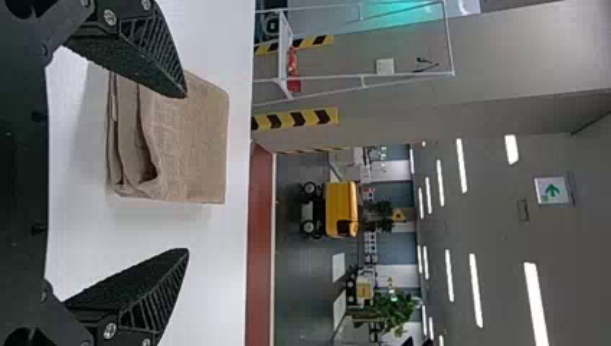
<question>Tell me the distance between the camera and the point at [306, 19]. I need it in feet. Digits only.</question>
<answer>8.3</answer>
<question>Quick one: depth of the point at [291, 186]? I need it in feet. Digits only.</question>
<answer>13.0</answer>
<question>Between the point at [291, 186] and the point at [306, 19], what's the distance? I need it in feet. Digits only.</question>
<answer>6.7</answer>
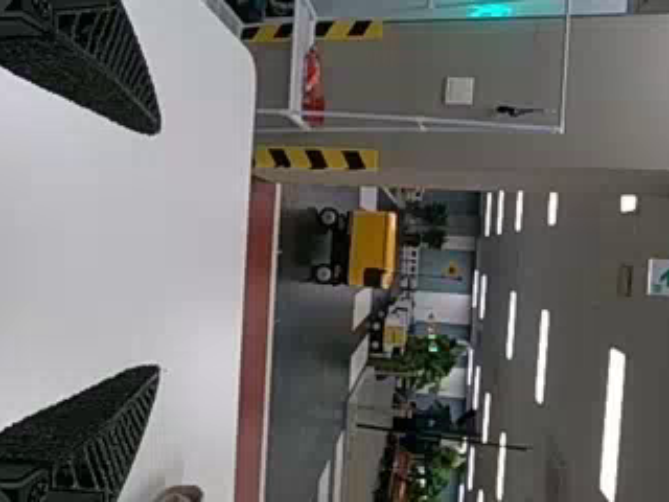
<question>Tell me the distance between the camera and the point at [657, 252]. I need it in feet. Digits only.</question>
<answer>10.6</answer>
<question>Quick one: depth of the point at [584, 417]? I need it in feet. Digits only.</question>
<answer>14.8</answer>
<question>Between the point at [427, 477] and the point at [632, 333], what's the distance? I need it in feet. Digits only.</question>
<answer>26.1</answer>
